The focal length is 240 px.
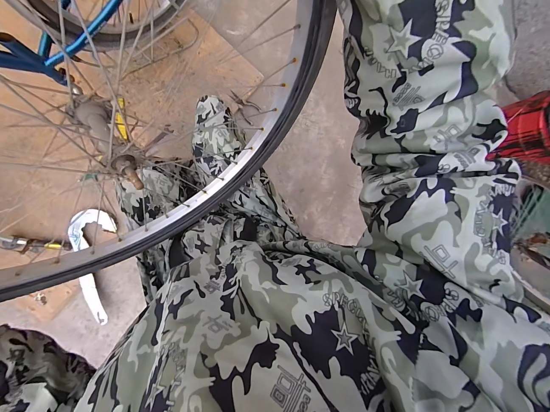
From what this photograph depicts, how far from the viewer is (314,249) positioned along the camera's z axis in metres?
0.300

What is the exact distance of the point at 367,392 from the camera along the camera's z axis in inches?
6.46

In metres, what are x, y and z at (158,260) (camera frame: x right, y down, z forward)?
(-0.260, 0.122, 0.532)

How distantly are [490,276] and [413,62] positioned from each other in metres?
0.171

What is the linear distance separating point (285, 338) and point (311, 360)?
0.079 feet

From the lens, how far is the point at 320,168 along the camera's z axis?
1099mm

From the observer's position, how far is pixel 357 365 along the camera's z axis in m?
0.177

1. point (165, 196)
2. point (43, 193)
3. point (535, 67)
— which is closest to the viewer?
point (165, 196)

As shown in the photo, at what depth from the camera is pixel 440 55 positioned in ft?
0.553

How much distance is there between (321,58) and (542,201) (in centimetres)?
158.4

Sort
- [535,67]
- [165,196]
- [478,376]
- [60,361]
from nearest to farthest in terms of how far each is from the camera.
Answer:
[478,376], [60,361], [165,196], [535,67]

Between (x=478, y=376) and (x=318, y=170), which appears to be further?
(x=318, y=170)

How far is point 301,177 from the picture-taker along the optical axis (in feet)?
3.508

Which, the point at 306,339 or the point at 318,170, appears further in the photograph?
the point at 318,170

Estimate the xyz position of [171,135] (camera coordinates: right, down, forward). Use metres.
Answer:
(-0.416, -0.286, 0.962)

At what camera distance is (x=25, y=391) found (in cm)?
29.5

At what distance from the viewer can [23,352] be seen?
310 mm

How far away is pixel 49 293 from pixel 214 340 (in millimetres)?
1087

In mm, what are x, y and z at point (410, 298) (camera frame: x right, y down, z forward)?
(108, 74, 191)

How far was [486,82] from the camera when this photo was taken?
17.9 cm

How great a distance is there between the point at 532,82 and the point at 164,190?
1.574m

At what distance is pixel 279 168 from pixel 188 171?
426mm

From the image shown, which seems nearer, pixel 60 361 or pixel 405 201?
pixel 405 201
